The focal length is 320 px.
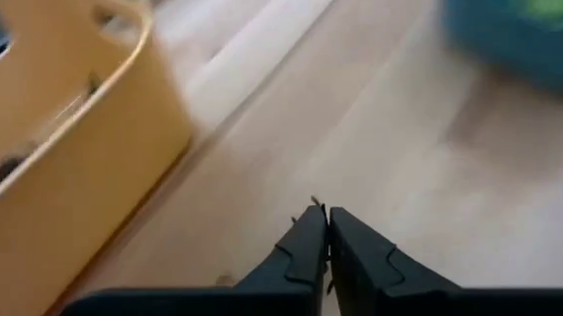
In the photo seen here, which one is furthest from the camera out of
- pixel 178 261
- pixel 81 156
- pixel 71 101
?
pixel 71 101

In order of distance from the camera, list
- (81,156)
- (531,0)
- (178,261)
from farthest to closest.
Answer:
(531,0)
(178,261)
(81,156)

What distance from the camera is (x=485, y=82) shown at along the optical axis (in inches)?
5.65

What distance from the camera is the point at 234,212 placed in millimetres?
136

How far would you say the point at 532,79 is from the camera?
13.4cm

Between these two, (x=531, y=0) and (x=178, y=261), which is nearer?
(x=178, y=261)

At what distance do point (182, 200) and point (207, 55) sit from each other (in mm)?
91

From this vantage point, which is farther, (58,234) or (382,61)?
(382,61)

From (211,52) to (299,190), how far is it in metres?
0.104

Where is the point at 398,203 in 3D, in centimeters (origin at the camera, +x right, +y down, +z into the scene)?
(4.6, 1.8, 12.4)

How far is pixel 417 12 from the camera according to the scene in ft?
0.572

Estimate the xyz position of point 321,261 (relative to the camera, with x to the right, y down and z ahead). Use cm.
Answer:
(0.9, 2.2, 6.8)

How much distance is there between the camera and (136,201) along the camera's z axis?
5.48 inches

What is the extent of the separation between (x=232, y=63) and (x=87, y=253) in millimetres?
116

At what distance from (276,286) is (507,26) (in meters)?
0.139

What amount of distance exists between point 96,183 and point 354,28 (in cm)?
14.7

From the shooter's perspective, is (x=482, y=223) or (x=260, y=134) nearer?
(x=482, y=223)

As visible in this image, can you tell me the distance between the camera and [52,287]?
0.121m

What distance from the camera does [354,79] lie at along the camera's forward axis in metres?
0.159

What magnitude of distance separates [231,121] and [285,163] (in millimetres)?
38

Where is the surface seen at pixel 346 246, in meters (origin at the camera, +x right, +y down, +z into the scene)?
(0.016, 0.022, 0.078)

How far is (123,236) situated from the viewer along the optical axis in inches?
5.54

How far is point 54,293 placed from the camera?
0.124 m
